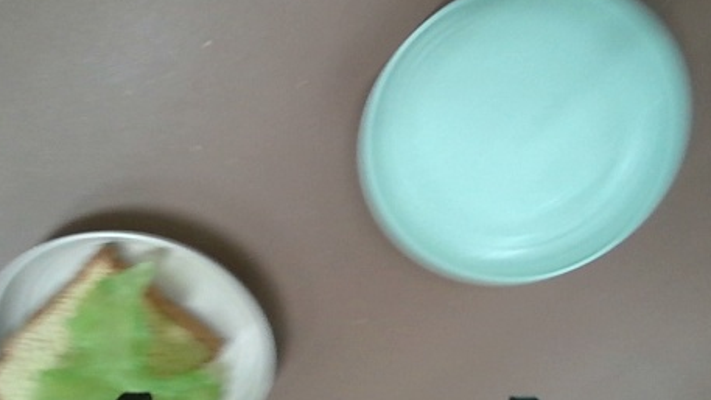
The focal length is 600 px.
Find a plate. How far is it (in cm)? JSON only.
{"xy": [526, 122], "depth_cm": 38.4}
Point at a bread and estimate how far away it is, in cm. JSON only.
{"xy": [39, 344], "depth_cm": 41.2}
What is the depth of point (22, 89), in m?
0.372
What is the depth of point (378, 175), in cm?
38.0
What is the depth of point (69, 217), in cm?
41.1
